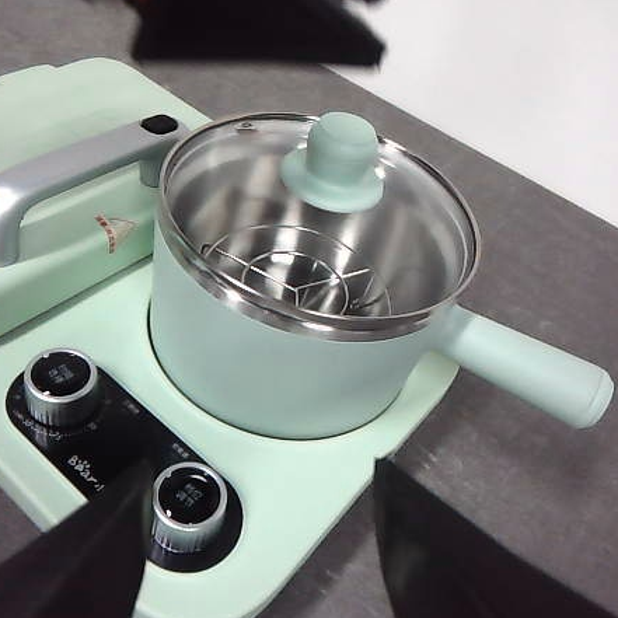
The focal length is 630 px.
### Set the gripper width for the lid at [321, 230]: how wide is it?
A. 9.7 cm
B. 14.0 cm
A

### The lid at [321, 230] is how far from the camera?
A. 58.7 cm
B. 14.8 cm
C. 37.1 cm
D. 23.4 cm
C

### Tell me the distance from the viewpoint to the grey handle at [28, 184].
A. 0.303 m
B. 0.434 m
A

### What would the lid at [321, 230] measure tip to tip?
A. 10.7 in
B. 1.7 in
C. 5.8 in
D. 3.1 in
C

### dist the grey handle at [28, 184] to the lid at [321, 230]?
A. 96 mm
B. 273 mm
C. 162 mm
C

